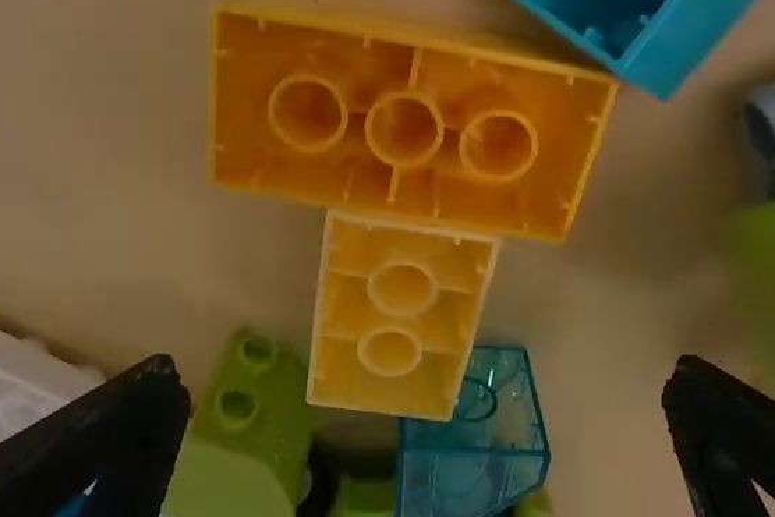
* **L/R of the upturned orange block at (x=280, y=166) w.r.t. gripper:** left
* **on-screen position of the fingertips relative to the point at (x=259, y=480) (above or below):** above
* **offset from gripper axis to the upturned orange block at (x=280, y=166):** 26 mm left, 33 mm up
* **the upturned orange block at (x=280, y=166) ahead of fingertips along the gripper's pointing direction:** 21 mm
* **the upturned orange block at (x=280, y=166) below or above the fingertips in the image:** above
